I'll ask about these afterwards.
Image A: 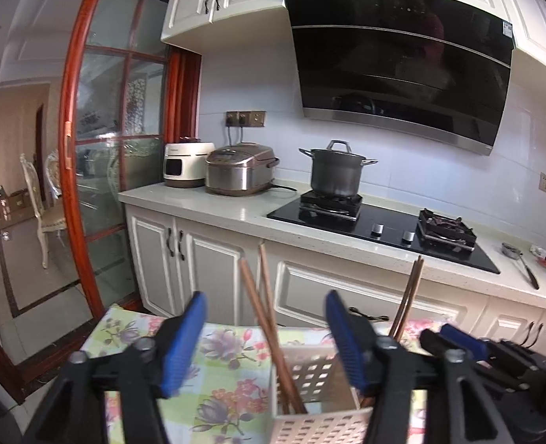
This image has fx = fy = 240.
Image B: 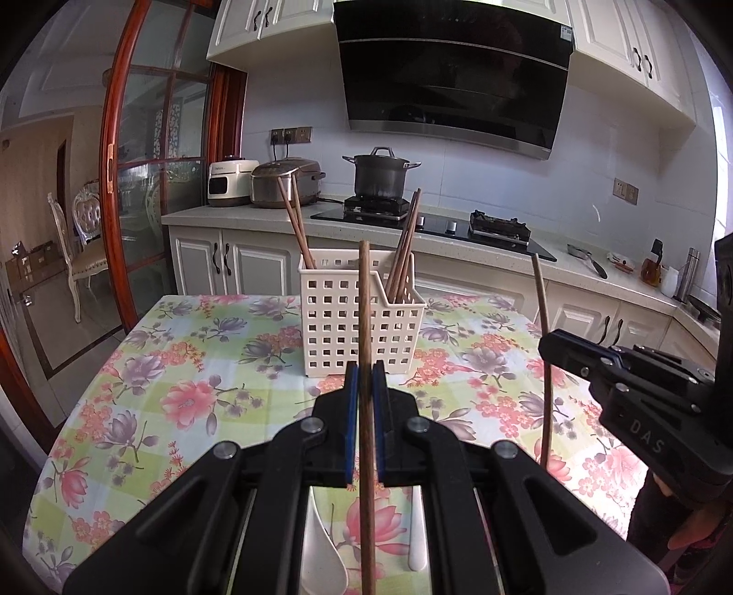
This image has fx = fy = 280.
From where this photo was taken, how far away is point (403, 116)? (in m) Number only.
1.002

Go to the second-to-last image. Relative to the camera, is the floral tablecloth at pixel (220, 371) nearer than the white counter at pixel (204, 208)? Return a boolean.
true

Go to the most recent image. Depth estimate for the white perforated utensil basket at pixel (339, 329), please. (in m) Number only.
0.326

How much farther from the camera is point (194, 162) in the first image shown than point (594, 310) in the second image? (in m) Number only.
0.422

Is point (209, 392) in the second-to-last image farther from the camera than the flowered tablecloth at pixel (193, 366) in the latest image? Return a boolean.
false

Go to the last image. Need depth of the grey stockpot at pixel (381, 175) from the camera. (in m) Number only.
0.921

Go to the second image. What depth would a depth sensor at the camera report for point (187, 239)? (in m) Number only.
1.022

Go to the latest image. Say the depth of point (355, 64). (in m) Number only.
0.842

